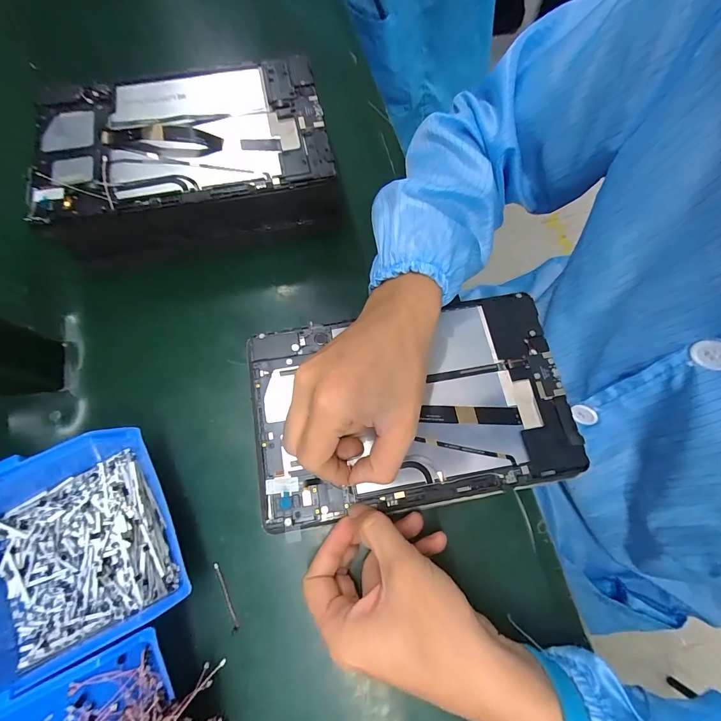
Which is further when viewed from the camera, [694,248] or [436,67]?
[436,67]

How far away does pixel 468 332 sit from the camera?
1.172ft

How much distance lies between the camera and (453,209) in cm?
28.7

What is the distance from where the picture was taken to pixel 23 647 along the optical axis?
245 millimetres

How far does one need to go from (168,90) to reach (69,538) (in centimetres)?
37.2

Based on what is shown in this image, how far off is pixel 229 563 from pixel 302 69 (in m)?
0.422

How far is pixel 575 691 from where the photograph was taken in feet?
0.644

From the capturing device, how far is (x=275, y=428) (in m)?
0.278

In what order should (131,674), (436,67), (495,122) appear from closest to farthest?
1. (131,674)
2. (495,122)
3. (436,67)

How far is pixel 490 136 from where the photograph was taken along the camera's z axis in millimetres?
287

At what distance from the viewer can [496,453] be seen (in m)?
0.275

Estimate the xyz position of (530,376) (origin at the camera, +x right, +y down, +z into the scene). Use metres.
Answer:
(0.136, 0.013, 0.290)

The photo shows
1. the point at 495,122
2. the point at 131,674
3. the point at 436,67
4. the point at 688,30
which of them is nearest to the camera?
the point at 688,30

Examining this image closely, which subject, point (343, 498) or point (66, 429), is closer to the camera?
point (343, 498)

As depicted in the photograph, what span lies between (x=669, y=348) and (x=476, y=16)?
874 millimetres

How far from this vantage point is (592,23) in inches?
9.47

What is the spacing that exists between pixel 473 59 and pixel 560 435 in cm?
93.4

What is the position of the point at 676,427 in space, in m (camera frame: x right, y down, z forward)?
(0.199, 0.042, 0.229)

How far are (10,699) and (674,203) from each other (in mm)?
459

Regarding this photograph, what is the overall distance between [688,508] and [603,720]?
0.135 m

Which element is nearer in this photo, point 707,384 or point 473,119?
point 707,384

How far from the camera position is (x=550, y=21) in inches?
10.83

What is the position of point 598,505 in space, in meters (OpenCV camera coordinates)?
(0.207, 0.126, 0.316)
